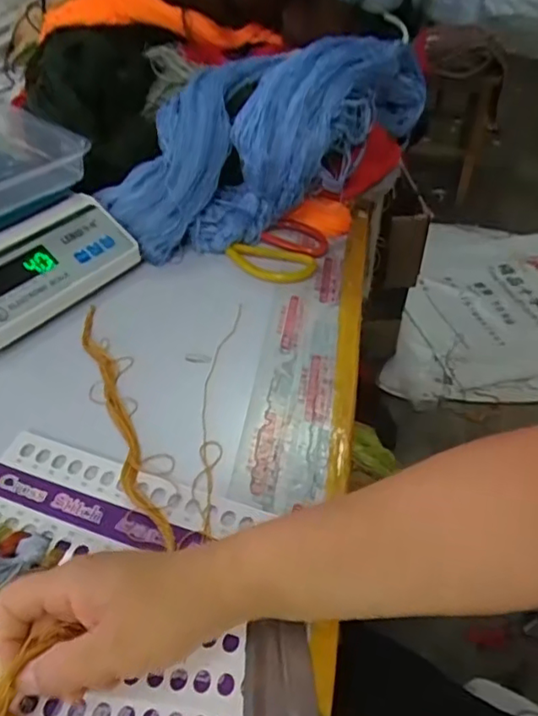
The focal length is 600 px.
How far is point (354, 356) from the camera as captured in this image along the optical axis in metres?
0.54

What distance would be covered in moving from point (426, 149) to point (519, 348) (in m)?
0.66

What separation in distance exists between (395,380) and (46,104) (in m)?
0.91

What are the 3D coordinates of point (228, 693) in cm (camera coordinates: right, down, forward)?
(-2.3, 18.8, 33.3)

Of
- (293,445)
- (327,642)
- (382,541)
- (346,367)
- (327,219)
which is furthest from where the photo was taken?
(327,219)

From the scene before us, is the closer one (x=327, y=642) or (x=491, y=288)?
(x=327, y=642)

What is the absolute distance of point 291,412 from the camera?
0.48 meters

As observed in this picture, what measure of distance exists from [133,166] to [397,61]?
312 mm

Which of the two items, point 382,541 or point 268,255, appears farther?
point 268,255

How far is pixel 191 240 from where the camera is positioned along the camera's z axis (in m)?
0.64

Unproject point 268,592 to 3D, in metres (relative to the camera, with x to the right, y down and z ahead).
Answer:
(0.000, 0.122, 0.310)

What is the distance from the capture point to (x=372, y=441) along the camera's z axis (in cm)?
84.1

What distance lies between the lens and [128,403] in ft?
1.60

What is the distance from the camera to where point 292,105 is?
583 mm

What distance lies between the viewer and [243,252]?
2.106ft

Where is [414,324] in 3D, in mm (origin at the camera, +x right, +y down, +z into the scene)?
(350, -80, 1437)

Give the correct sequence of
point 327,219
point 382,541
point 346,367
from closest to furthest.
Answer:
point 382,541
point 346,367
point 327,219

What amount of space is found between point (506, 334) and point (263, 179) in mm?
1029

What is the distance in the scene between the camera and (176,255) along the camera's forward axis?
64.2 cm

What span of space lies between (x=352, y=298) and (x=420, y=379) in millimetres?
782

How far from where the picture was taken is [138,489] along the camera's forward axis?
43.0 centimetres

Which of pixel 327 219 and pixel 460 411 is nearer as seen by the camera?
pixel 327 219

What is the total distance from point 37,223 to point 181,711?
1.461ft
